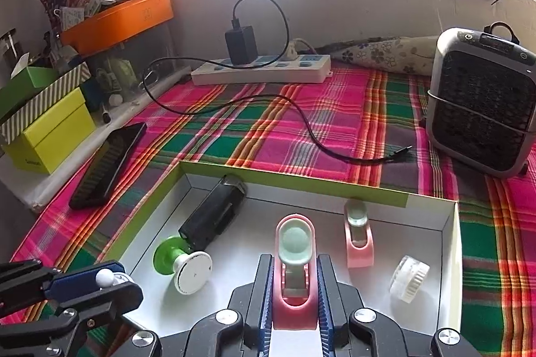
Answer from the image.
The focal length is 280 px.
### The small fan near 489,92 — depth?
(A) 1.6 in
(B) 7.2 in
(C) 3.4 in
(B)

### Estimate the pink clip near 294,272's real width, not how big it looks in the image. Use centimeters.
1.7 cm.

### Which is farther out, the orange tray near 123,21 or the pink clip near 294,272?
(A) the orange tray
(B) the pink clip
(A)

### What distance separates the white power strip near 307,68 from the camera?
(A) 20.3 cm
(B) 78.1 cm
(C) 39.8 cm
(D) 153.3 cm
(C)

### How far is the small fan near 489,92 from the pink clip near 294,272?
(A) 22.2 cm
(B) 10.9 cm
(A)

